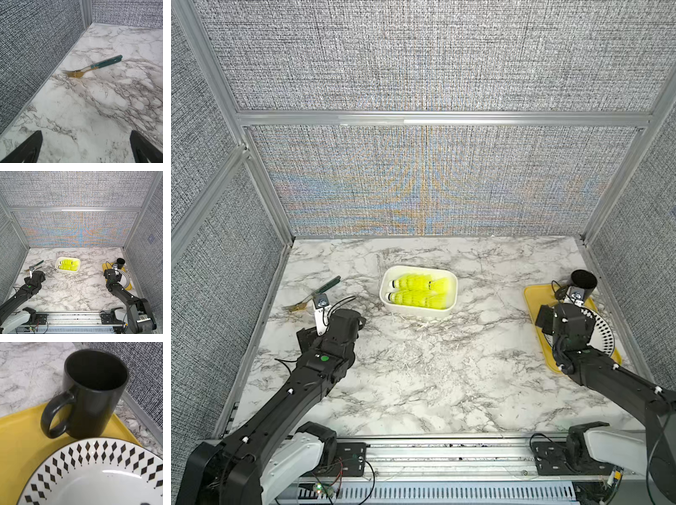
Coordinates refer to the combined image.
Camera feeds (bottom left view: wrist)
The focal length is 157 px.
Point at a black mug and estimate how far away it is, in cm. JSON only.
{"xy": [95, 394], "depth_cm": 17.8}
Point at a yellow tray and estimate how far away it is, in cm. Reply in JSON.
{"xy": [7, 446], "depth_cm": 23.3}
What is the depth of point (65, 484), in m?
0.200
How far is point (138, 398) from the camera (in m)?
0.359
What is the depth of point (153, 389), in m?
0.325
